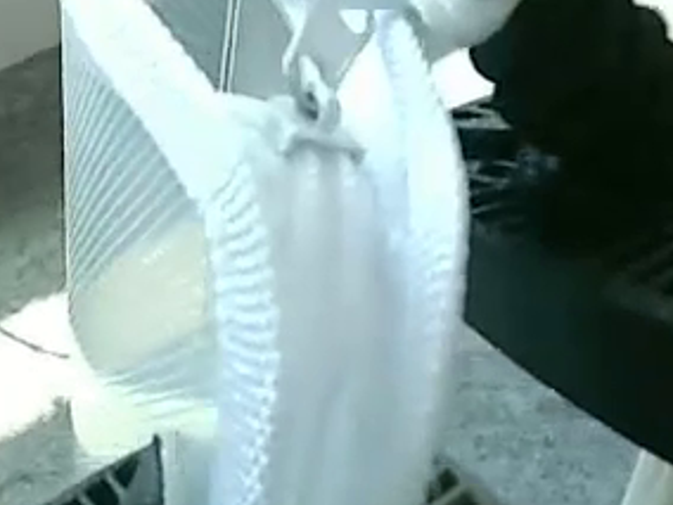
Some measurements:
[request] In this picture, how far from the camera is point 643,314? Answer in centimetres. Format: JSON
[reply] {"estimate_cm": 11.0}
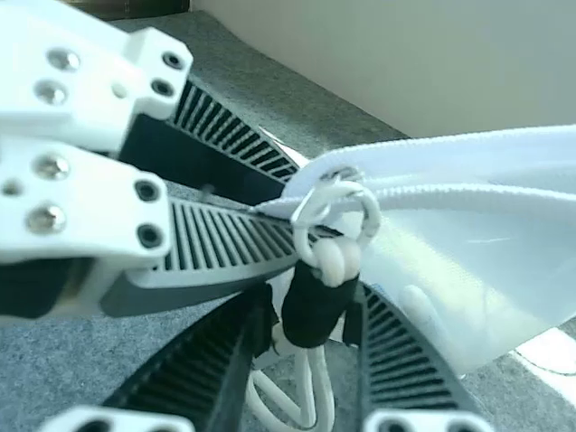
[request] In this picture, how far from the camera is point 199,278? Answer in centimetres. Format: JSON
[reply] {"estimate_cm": 9.5}
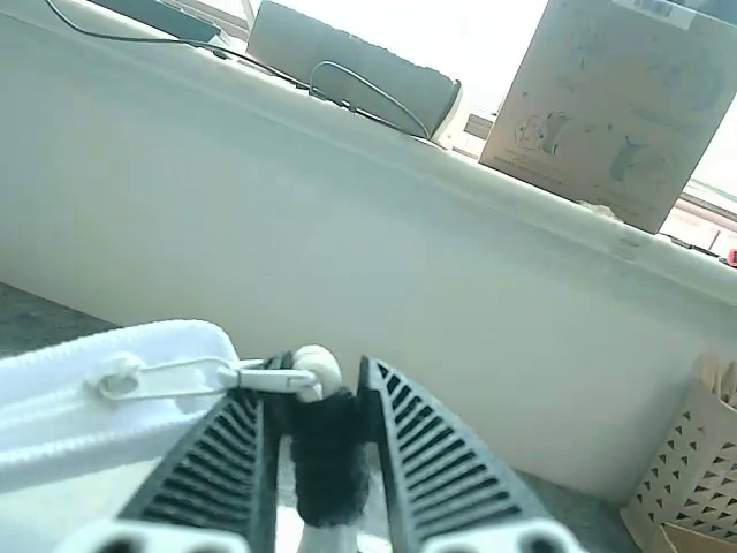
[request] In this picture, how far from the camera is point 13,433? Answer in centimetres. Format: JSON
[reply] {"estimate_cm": 10.8}
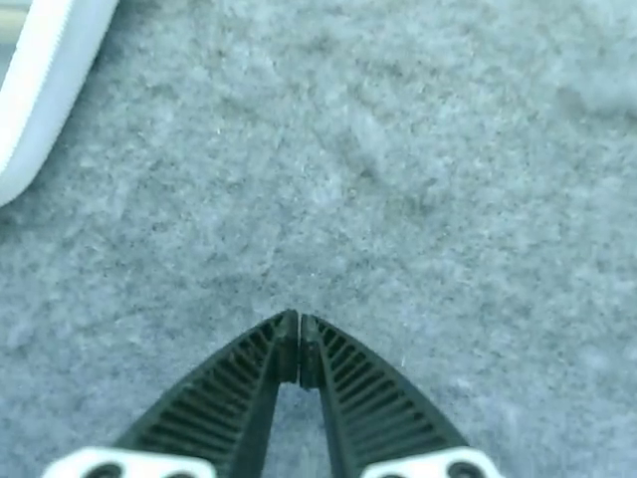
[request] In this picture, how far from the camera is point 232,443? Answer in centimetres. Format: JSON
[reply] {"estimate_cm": 8.2}
